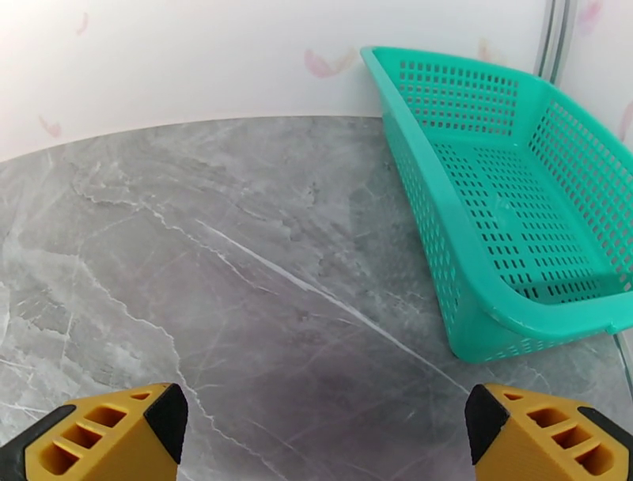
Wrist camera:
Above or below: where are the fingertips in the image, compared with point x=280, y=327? Below.
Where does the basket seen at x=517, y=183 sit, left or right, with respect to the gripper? Right.
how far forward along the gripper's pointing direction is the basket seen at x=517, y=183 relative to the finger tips Around 26 centimeters.
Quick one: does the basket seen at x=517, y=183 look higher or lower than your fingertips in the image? Higher.
